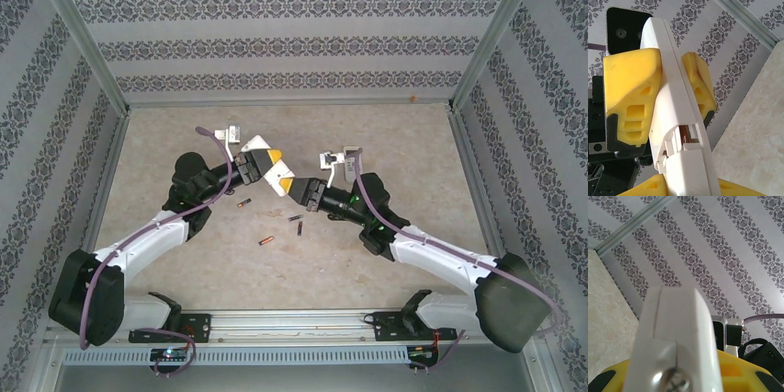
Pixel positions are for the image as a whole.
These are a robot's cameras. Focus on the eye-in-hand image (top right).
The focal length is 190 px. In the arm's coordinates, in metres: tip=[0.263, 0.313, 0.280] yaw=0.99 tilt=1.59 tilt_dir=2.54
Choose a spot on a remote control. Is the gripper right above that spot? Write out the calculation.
Remote control: pixel (678, 120)
Spot straight below the gripper: (689, 187)
Error right in the image ~ 0.026 m, ignoring height (the point only appears left of the landing spot because of the viewpoint)
Error up in the image ~ 0.002 m
Image right, in the arm's axes = (cos(yaw), sin(yaw)) = (cos(0.99), sin(0.99)) = (0.549, 0.836)
Image up, in the arm's axes = (-sin(yaw), cos(yaw)) = (-0.836, 0.549)
Move = error right * image right + error up * image up = 0.026 * (0.549, 0.836) + 0.002 * (-0.836, 0.549) = (0.013, 0.023) m
New position = tip + move = (0.263, 0.313) + (0.013, 0.023) = (0.276, 0.336) m
Distance to move = sqrt(0.013**2 + 0.023**2) = 0.026 m
Lined up (within 0.02 m)? 0.026 >= 0.02, so no
